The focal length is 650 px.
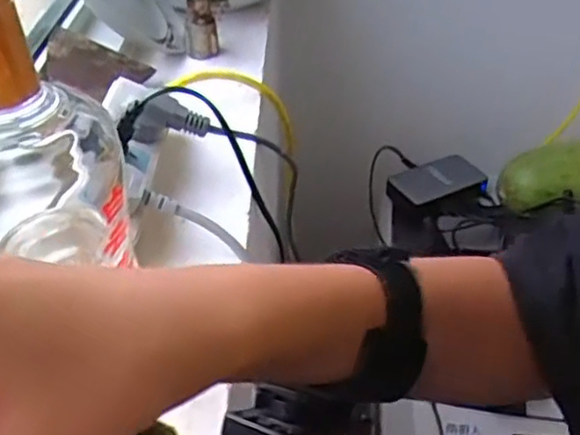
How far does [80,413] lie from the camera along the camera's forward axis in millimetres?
174

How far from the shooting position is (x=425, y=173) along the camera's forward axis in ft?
2.849

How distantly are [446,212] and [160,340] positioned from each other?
69.7 cm

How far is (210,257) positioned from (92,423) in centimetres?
25.5

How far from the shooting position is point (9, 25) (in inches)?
10.23

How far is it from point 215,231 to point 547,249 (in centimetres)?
20.1

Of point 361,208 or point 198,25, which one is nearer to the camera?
point 198,25

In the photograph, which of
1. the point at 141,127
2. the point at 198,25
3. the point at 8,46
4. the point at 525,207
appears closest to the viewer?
the point at 8,46

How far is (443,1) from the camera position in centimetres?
91.4

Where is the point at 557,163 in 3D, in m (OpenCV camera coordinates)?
(0.320, -0.064, 0.764)

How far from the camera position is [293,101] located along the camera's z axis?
103.1cm

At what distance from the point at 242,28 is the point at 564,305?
1.505 feet

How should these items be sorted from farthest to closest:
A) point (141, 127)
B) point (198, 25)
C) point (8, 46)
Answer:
point (198, 25) > point (141, 127) > point (8, 46)

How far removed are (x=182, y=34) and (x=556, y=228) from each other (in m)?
0.441

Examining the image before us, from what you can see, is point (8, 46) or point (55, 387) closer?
point (55, 387)

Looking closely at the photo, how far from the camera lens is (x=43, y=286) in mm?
173

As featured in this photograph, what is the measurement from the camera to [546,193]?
77.9cm

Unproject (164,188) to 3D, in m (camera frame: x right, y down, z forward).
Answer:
(-0.093, -0.022, 0.487)

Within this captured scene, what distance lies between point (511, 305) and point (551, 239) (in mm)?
57

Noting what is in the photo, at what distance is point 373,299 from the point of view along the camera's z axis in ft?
0.820

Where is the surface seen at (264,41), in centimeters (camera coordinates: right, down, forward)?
(-2.7, -18.1, 66.3)

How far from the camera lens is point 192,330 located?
0.628ft

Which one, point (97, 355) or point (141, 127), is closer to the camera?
point (97, 355)
